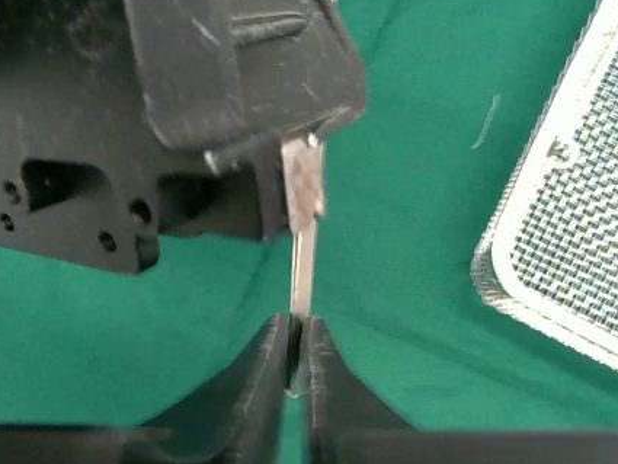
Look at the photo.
- How far is pixel <268, 434> from where the picture was taken?
a. 4.6 cm b. 9.6 cm c. 1.1 cm d. 2.2 cm
- b
- Estimate the distance that separates pixel <364, 133> and pixel <154, 280>.
a. 29.0 cm b. 14.8 cm c. 56.7 cm
- b
- What's the z-distance of pixel <364, 133> from the camera?
a. 33.9 cm b. 61.5 cm c. 202.7 cm d. 111.6 cm
- a
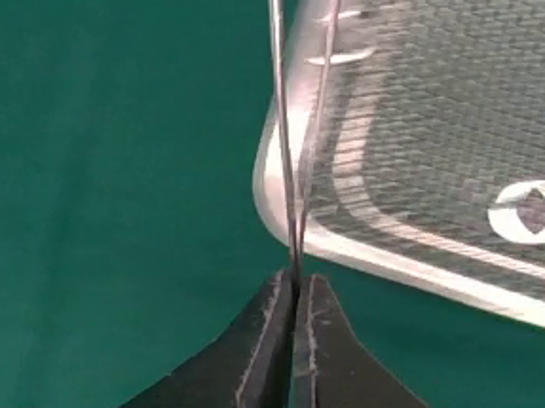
- How far is pixel <37, 355> from where the picture was taken?
a. 34.7 cm b. 16.7 cm
- a
- Estimate the distance that separates pixel <116, 251> and pixel <23, 101>.
a. 3.9 cm b. 40.3 cm c. 18.5 cm d. 8.5 cm
- d
- What's the z-distance of pixel <426, 55> from the camera?
a. 47.4 cm b. 32.1 cm
- b
